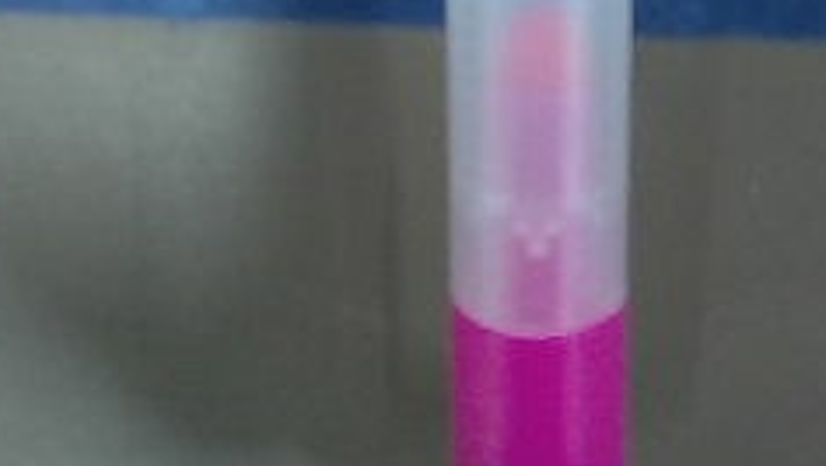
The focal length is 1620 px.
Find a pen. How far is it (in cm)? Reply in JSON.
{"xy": [540, 317], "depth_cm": 14.0}
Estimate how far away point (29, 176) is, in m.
0.179
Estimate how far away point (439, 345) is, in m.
0.181
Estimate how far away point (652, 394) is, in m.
0.182
